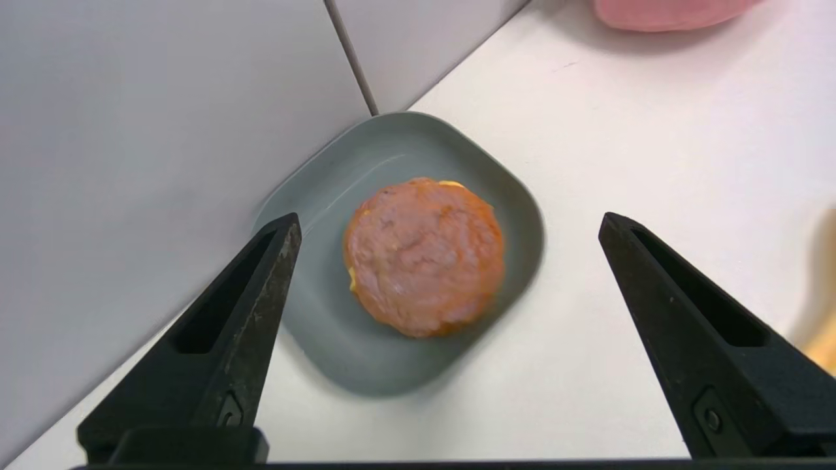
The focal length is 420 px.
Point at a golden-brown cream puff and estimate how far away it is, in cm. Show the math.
Location: (424, 254)
Opposite edges: (408, 181), (442, 334)
Size in the image = sqrt((442 - 408)^2 + (334 - 181)^2) = 157 px
Real size ≈ 7.2 cm
Depth = focal length * real size / size in the image = 420 * 7.2 / 157 = 19.3 cm
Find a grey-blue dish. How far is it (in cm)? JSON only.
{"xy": [515, 195], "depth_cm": 21.6}
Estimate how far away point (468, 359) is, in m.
0.215
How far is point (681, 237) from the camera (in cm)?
21.8
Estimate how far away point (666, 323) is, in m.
0.093
